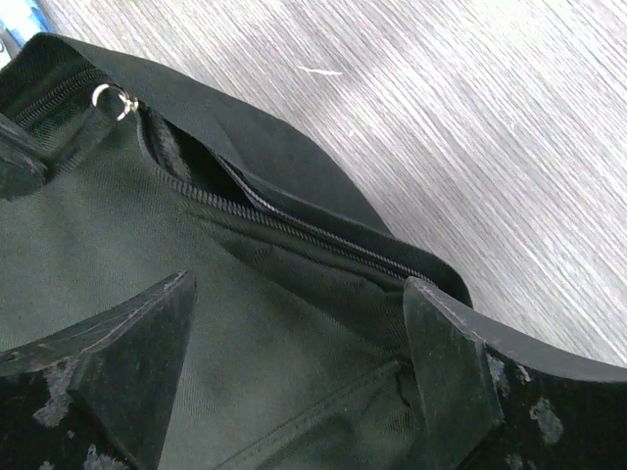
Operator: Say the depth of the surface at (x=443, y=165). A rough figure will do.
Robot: It's roughly 24 cm from the lens.
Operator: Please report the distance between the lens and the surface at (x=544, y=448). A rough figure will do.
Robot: The camera is 7 cm from the surface at (x=544, y=448).
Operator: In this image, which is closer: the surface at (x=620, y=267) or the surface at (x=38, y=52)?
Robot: The surface at (x=38, y=52), by the look of it.
